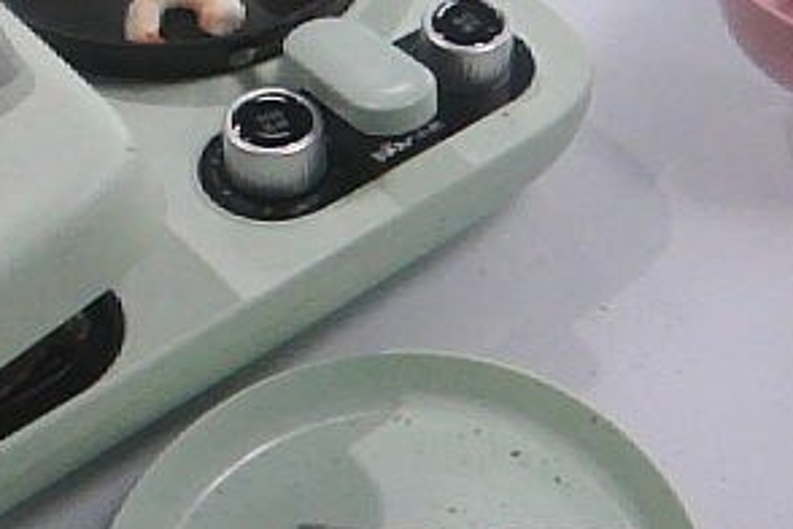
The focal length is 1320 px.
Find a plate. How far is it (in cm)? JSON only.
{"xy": [451, 449], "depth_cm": 44.0}
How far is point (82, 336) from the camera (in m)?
0.39
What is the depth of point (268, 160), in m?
0.42
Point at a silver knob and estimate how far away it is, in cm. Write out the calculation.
Position in the image: (271, 133)
Endpoints: (273, 87), (273, 198)
Size in pixels = 198 - 87 = 111 px
Real size: about 3.8 cm
Distance from the camera = focal length * real size / size in pixels = 1320 * 3.8 / 111 = 45.2 cm
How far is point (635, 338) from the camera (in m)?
0.48
